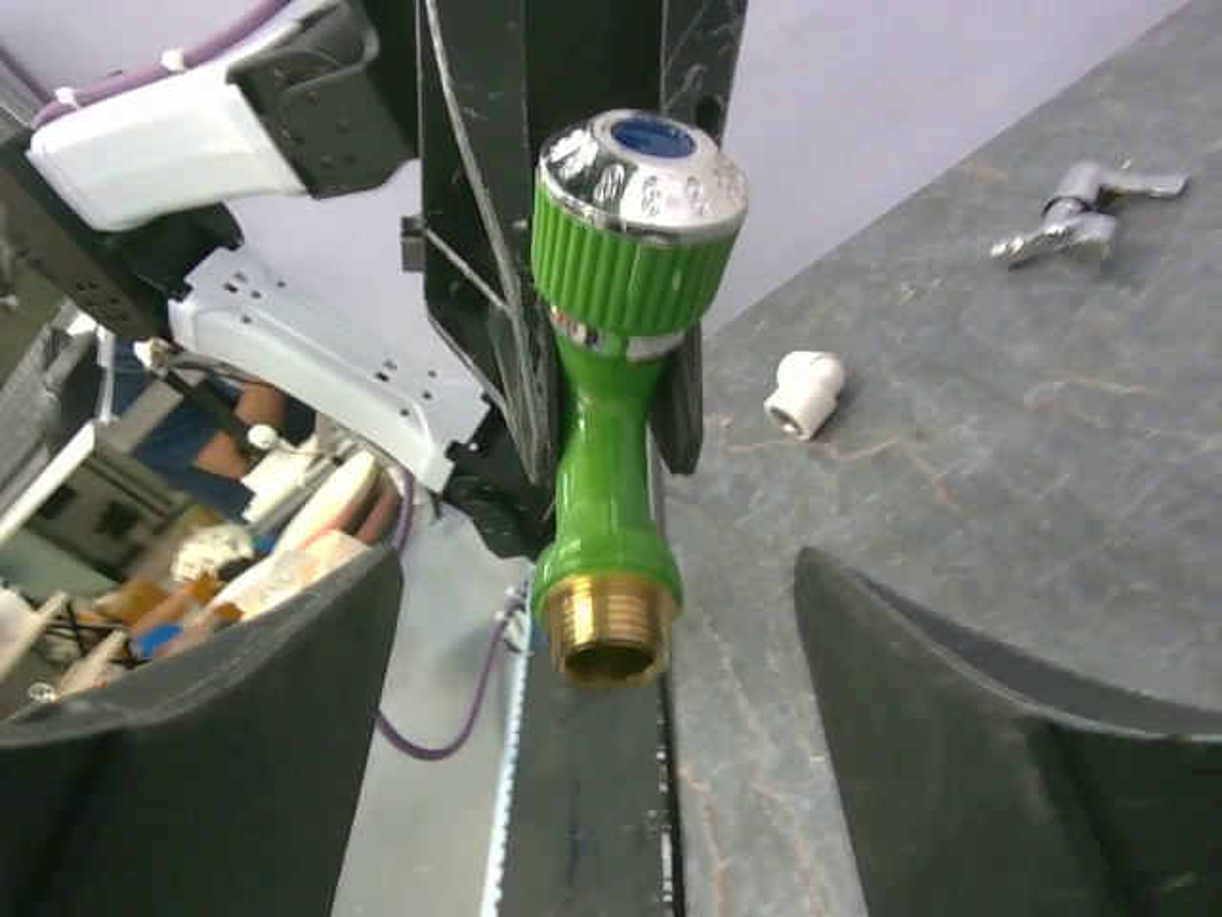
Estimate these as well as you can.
Q: Thinking about the white elbow fitting at (799, 405), would the chrome cap at (646, 176) need to go farther away from the camera or closer to the camera to end up in the same spot?
A. farther B. closer
A: A
Q: Is the white elbow fitting at (799, 405) too big across to fit between gripper fingers set to 2cm?
A. No B. Yes
A: B
Q: vertically in the picture, does the white elbow fitting at (799, 405) go down or up to reach the chrome cap at (646, 176)?
A. up B. down
A: A
Q: Holding the camera still, in which sideways direction must the white elbow fitting at (799, 405) be moved to be centred in the image?
A. right B. left
A: B
